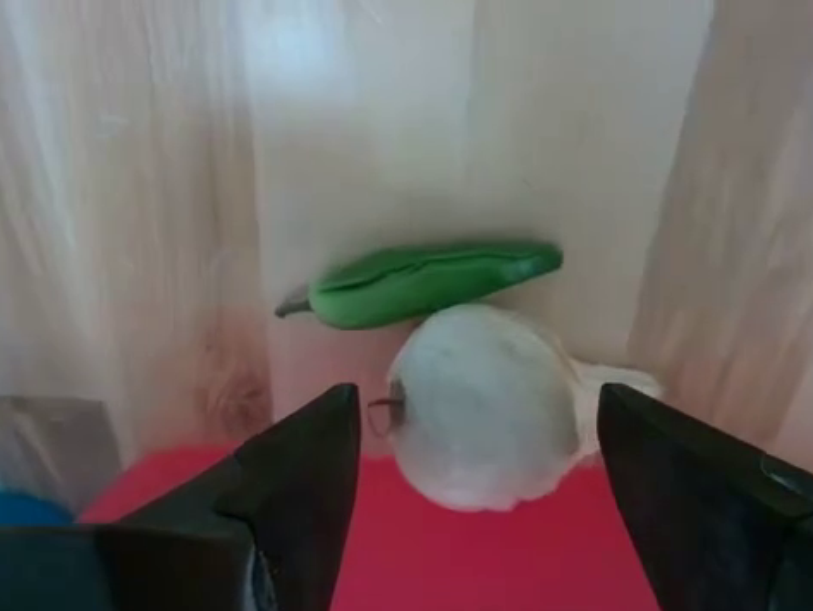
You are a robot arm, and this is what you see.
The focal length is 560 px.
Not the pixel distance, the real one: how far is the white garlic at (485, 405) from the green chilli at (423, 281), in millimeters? approximately 28 millimeters
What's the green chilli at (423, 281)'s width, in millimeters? approximately 15 millimeters
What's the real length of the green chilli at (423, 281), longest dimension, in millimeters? approximately 65 millimeters
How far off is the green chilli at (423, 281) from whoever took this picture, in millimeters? approximately 115 millimeters
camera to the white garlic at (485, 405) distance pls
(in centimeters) approximately 10.6 centimeters
